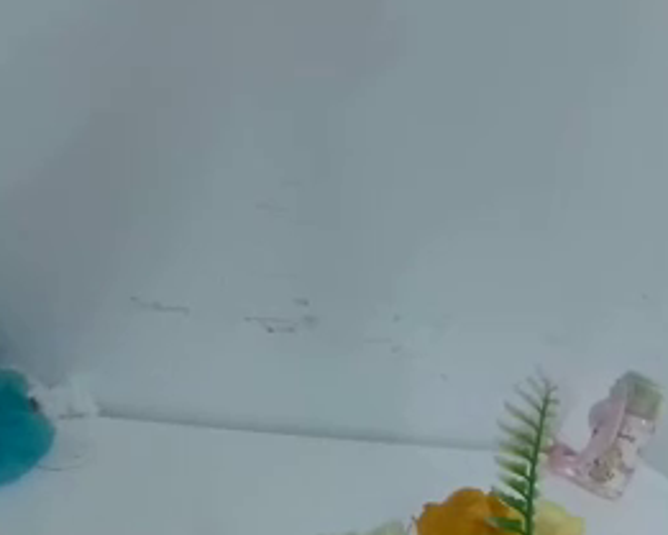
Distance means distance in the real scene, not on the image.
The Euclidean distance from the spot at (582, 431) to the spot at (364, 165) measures 0.585m.
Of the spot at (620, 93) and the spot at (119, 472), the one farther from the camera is the spot at (620, 93).
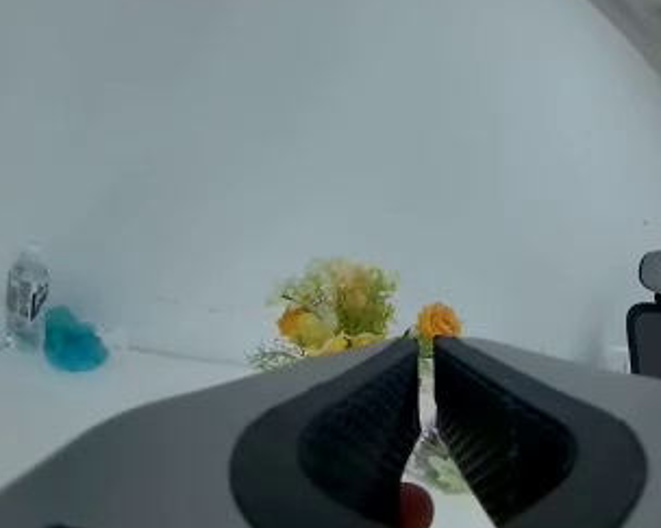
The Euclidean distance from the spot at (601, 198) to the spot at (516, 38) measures 0.813m.
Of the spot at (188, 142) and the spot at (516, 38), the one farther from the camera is the spot at (516, 38).
